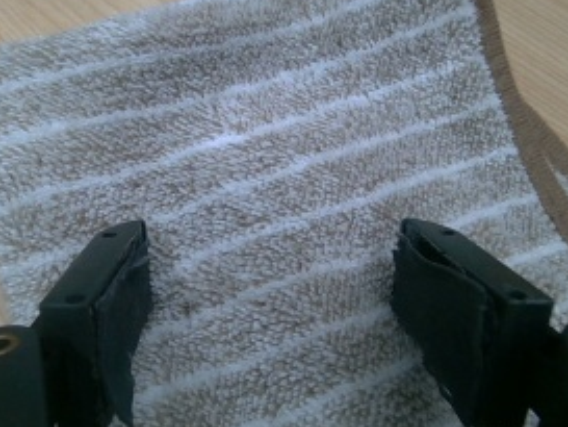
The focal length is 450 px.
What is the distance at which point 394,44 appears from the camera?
14.6 centimetres

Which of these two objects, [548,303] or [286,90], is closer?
[548,303]

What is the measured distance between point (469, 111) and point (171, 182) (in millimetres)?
92

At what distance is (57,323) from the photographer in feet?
0.20

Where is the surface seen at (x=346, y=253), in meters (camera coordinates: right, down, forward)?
(0.014, 0.009, 0.107)

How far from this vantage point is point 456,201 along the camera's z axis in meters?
0.12

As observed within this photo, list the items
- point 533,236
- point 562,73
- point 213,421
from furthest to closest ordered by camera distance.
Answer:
point 562,73 > point 533,236 > point 213,421

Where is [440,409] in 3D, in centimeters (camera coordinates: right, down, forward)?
(3.2, 4.0, 9.6)

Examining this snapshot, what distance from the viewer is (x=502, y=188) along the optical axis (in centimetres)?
13.1

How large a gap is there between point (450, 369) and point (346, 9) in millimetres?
113

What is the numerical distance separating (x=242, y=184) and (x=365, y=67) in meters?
0.06

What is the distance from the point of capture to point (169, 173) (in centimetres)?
11.2

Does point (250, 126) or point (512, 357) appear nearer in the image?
point (512, 357)

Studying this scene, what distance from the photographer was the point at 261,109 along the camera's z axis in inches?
5.12

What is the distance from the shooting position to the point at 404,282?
9.4 cm

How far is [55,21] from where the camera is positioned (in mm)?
148

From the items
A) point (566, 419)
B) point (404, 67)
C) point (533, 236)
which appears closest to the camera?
point (566, 419)

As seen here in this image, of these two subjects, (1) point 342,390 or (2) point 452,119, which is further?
(2) point 452,119

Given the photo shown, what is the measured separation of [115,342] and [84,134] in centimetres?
6.5

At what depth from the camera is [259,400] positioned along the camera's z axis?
89 mm

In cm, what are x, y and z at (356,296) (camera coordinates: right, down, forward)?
(1.6, 1.8, 10.1)

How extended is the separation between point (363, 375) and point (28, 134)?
97mm

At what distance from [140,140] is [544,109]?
14.1cm
